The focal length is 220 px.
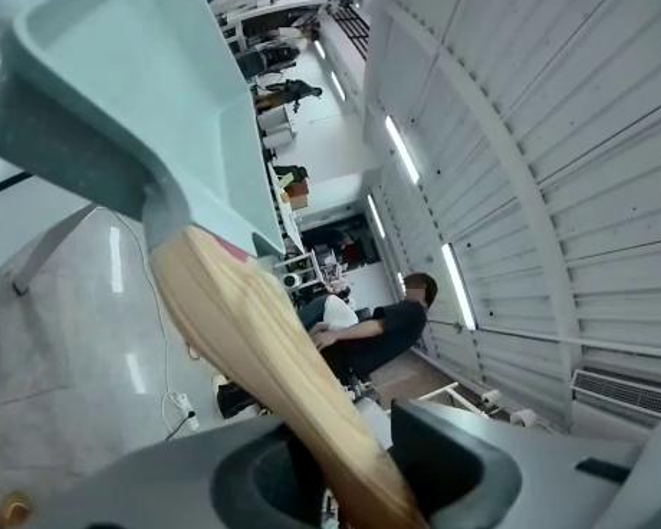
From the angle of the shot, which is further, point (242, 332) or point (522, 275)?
point (522, 275)

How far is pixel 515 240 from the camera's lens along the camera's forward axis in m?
1.85

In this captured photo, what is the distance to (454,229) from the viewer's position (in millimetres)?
3070

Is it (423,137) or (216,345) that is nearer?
(216,345)

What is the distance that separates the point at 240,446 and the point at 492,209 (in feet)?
9.59

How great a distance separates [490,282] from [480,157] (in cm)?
158.2

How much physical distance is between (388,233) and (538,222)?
3386 millimetres

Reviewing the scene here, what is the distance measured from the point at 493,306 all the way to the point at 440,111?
112.94 inches

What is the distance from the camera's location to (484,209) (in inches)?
89.67

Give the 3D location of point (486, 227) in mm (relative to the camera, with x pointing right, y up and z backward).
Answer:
(1916, 522, -2313)

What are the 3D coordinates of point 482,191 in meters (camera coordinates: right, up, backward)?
(1.809, 0.957, -2.259)

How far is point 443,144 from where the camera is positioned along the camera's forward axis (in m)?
2.81

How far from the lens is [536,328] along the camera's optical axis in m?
1.62

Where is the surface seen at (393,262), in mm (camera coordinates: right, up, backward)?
(1373, 67, -4669)

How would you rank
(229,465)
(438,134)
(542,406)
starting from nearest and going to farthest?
1. (229,465)
2. (542,406)
3. (438,134)

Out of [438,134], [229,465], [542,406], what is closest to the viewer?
[229,465]

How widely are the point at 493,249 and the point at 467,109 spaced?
5.739 feet

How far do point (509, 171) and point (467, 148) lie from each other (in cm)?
97.3

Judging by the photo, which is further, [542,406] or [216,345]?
[542,406]

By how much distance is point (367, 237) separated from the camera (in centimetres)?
498.1

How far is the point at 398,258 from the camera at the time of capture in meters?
4.65

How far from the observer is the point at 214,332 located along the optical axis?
52 millimetres

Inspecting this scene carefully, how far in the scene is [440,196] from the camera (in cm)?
328.2
